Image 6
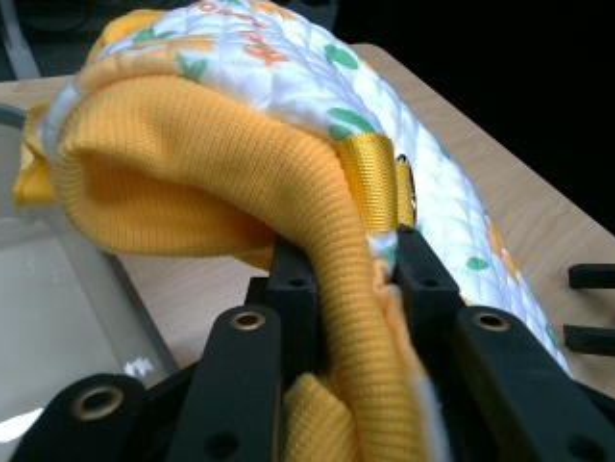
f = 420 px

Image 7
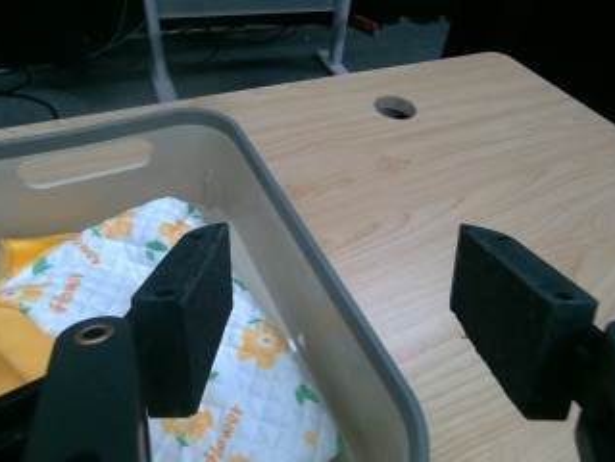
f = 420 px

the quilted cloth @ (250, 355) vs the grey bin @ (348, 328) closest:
The grey bin.
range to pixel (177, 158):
30.6 cm.
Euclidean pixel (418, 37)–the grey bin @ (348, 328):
235.6 cm.
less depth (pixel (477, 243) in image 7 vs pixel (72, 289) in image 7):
Pixel (477, 243) in image 7.
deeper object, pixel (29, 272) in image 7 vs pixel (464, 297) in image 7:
Pixel (29, 272) in image 7.
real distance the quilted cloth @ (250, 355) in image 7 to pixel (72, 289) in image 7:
10.5 cm.
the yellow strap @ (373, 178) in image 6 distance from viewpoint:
8.6 cm.
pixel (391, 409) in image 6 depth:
6.6 cm.
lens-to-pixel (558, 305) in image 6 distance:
36.6 cm.
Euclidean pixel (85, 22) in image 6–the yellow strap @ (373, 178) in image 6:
194.1 cm.
